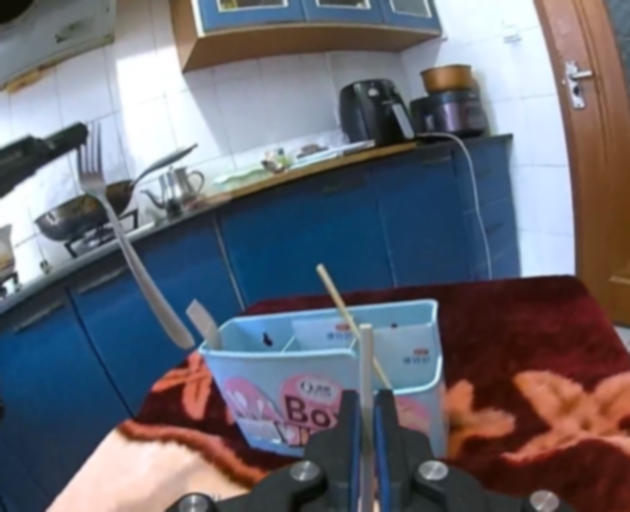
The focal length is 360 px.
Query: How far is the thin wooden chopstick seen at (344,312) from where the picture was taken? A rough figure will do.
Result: 28 cm.
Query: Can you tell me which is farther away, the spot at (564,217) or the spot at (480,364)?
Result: The spot at (564,217).
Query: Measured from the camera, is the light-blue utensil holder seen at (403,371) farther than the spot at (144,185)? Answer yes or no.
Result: No.
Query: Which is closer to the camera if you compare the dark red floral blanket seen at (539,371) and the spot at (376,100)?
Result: The dark red floral blanket seen at (539,371).
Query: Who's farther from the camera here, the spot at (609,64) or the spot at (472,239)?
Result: The spot at (472,239).
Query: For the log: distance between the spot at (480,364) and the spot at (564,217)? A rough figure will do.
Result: 130 cm.
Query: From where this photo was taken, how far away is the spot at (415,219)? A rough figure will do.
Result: 114 cm.
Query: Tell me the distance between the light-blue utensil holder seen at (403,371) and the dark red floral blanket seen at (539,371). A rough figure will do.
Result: 14 cm.
